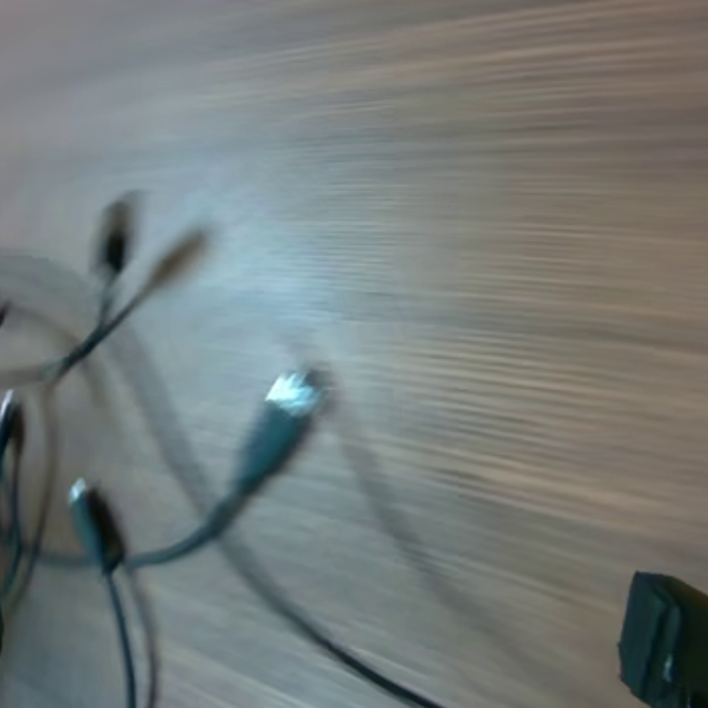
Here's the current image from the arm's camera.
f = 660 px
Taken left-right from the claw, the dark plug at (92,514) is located 4 inches left.
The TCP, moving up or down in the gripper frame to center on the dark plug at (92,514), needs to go 4 inches down.
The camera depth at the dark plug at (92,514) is 11 inches.
